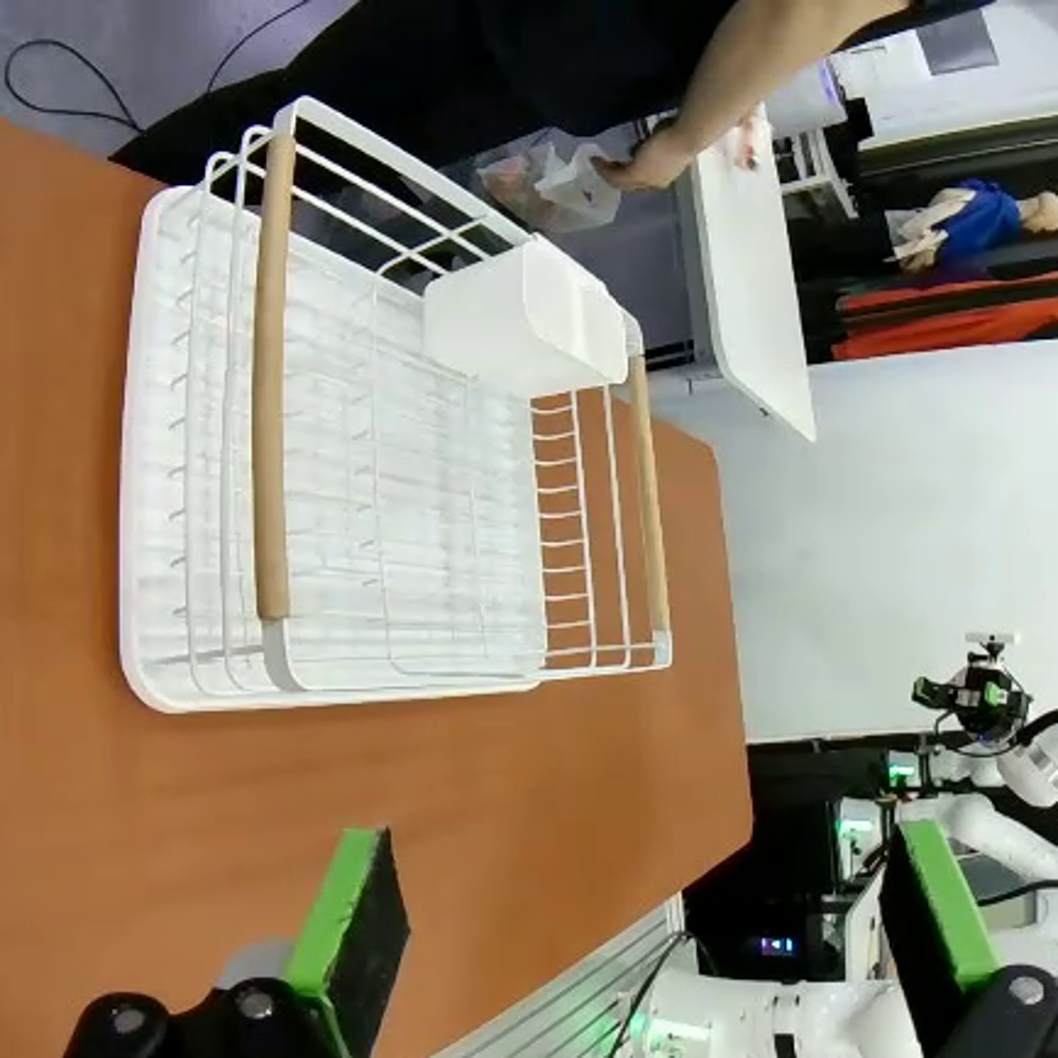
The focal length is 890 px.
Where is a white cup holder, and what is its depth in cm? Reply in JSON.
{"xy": [529, 318], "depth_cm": 58.9}
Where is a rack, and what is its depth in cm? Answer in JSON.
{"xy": [379, 441], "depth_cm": 62.4}
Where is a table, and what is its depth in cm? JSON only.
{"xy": [1, 736], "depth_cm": 34.1}
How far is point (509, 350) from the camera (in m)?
0.637
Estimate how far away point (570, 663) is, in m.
0.840
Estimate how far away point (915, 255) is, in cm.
354.3
